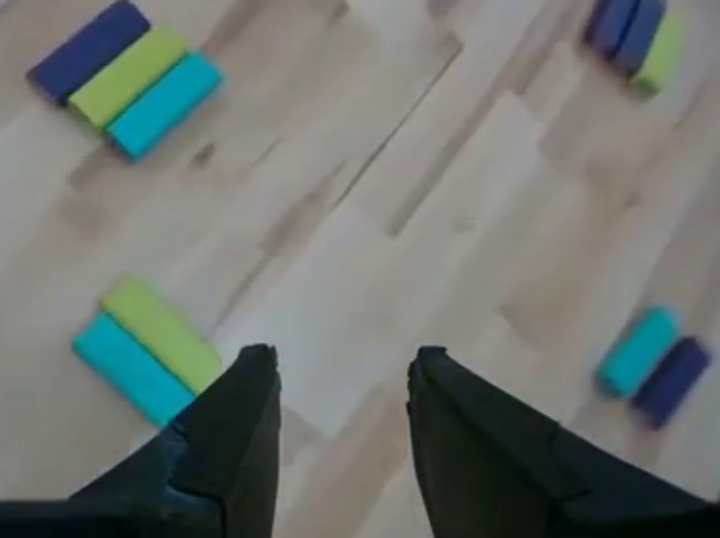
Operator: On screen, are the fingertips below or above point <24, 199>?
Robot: below
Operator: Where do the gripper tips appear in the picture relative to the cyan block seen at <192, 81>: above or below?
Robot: below
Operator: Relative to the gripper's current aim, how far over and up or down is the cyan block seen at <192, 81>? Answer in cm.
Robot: left: 6.9 and up: 3.1
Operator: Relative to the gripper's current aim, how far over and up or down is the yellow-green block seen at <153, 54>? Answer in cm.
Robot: left: 9.1 and up: 4.6
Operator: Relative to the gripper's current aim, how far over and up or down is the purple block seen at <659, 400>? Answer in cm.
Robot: right: 25.0 and down: 18.4
